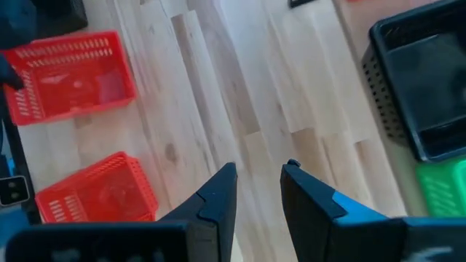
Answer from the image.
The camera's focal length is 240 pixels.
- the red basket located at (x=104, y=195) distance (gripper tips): 37.7 cm
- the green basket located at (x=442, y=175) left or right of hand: right
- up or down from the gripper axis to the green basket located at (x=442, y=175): down
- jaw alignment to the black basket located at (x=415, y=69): 16.5 cm right, 3.3 cm up
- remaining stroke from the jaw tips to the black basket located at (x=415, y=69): 14.1 cm
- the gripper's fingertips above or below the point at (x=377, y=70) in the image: below
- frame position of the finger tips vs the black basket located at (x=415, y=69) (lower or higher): lower
